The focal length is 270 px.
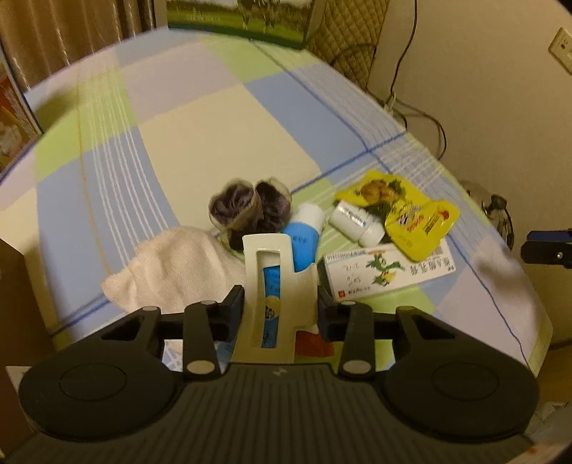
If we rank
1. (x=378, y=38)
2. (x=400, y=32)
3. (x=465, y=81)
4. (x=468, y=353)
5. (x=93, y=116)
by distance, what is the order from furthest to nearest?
(x=378, y=38) > (x=400, y=32) > (x=465, y=81) > (x=93, y=116) > (x=468, y=353)

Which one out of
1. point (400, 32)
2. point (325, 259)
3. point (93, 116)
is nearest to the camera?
point (325, 259)

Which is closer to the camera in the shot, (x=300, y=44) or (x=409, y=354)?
(x=409, y=354)

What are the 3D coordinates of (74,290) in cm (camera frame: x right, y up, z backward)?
(-17.8, -5.6, -17.6)

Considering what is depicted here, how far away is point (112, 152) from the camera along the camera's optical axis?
24.2cm

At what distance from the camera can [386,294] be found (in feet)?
0.703

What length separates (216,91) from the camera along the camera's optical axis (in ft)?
0.995

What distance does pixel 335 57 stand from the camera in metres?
0.650

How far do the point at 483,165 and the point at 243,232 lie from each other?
777 millimetres

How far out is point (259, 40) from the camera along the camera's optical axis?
0.376m

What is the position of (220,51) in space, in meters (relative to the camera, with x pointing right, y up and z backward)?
(-0.095, 0.278, -0.352)

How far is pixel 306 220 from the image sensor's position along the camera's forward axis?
0.681ft

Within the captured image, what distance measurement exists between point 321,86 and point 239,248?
26.9 centimetres

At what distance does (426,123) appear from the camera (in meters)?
0.713

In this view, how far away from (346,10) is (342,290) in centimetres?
72.0

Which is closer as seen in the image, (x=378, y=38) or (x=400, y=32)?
(x=400, y=32)

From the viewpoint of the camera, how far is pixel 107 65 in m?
0.318

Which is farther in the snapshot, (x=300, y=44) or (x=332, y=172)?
(x=300, y=44)

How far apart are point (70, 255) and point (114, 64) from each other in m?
0.334

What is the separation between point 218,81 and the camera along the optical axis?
12.31 inches

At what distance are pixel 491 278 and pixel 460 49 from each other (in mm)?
641

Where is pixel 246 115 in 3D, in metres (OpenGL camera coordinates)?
(-0.039, 0.128, -0.288)

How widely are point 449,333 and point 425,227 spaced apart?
0.167m
